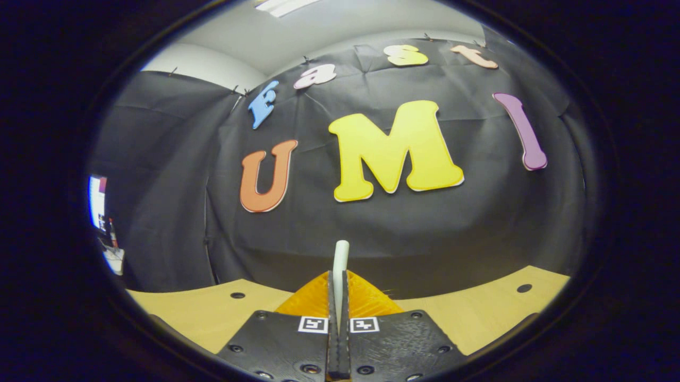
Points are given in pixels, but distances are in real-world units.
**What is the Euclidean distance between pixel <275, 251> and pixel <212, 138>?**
It's about 93 cm.

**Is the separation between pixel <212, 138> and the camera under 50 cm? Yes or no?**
no

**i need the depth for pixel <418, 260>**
38 cm from the camera.

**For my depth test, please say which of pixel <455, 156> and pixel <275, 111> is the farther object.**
My answer is pixel <275, 111>.

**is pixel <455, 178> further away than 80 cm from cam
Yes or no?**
no

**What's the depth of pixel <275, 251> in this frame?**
52 cm from the camera.

